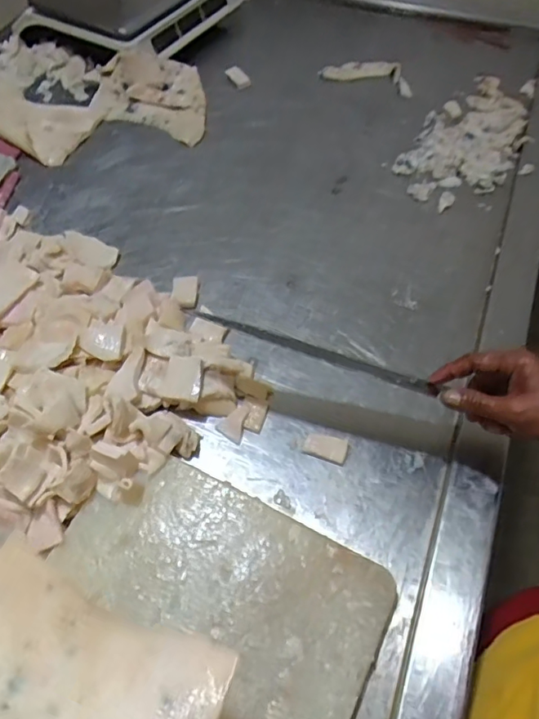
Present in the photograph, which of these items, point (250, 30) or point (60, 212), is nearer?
point (60, 212)

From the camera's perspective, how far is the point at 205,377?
22.17 inches

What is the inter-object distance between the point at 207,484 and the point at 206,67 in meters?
0.74

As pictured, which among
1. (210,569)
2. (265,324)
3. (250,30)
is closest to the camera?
(210,569)

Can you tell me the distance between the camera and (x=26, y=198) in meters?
0.76

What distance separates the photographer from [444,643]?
0.44m

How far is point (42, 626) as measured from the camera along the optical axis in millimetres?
316

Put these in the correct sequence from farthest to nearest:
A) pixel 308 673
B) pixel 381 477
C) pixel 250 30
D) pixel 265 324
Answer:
pixel 250 30, pixel 265 324, pixel 381 477, pixel 308 673

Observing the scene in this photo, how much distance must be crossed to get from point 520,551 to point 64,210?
122.3cm

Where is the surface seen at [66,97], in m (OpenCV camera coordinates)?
(-0.348, -0.449, 0.886)

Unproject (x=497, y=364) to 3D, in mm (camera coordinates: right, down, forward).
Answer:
(200, 5, 453)

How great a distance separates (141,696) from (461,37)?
1103 mm

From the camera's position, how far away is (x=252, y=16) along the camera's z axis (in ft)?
3.46

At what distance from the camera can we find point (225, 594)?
18.14 inches

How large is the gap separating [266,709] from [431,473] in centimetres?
26.4

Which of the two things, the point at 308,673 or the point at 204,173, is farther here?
the point at 204,173

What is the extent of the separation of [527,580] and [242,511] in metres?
1.03

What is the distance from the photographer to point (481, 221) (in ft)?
2.35

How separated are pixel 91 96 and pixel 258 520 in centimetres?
77.2

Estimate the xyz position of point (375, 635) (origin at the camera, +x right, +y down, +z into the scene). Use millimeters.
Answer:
(90, 235, 440)

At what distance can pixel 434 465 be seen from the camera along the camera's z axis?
53.8 cm

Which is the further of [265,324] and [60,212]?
[60,212]

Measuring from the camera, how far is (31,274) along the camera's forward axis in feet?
2.03
